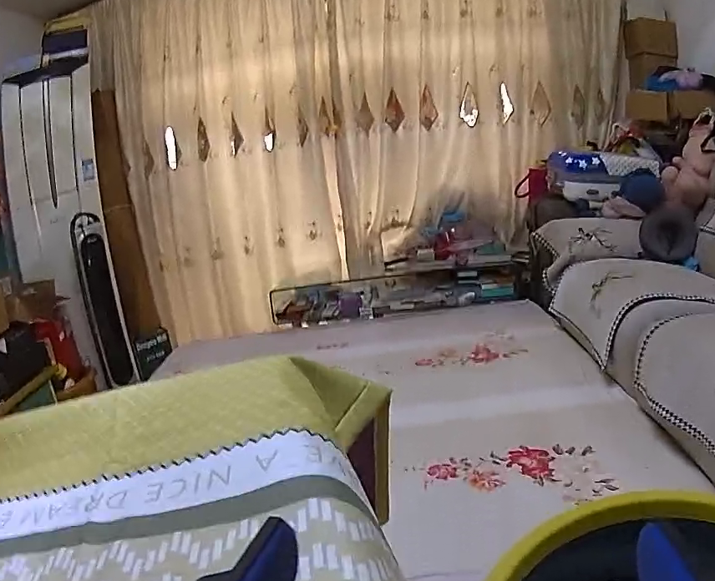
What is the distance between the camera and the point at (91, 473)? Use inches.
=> 13.0
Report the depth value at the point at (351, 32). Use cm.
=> 255.8
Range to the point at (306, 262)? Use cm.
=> 291.2
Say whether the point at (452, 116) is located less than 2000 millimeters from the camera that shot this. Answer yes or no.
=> No
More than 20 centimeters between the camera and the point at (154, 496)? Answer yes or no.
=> Yes
